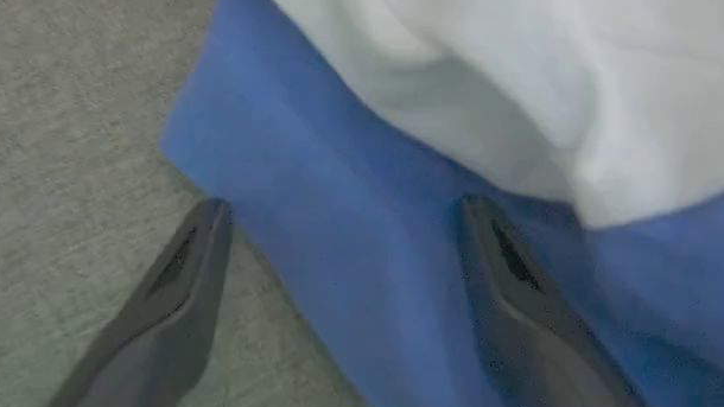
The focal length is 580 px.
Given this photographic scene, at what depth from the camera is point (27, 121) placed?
4.18 inches

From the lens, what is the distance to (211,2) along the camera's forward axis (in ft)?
0.383

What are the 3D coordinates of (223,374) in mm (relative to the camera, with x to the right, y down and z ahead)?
(-24, 30, 101)

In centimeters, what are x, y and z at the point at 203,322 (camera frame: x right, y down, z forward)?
(-2.3, 1.7, 8.4)

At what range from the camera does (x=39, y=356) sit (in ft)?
0.318

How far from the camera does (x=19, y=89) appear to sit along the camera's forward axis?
108 millimetres

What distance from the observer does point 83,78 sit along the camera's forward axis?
4.31 inches

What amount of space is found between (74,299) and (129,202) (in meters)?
0.020

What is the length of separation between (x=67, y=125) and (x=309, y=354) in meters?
0.063

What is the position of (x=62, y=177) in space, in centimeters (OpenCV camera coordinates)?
(-5.6, -0.5, 10.4)

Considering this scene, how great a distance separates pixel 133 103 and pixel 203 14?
0.078 ft

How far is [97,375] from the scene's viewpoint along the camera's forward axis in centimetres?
6.9

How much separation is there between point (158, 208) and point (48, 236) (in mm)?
20

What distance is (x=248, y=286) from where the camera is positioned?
0.104m

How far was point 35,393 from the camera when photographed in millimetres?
95

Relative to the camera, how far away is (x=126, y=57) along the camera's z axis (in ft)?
0.367
